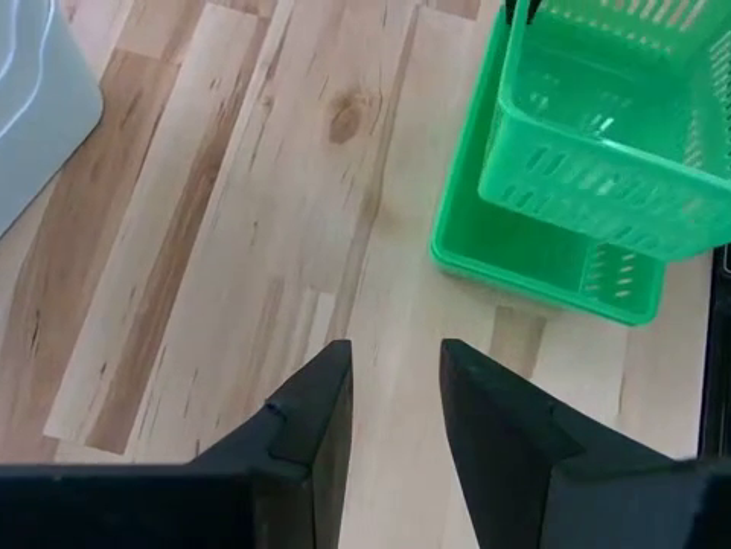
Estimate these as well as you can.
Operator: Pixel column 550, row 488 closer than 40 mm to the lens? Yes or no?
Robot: No
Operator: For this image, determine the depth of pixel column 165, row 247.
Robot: 283 mm
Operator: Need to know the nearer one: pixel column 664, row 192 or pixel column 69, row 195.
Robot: Pixel column 664, row 192
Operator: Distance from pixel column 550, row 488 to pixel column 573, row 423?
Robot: 12 mm
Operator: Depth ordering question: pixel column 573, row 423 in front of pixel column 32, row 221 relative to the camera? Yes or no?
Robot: Yes
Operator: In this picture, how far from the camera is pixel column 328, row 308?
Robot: 286 mm
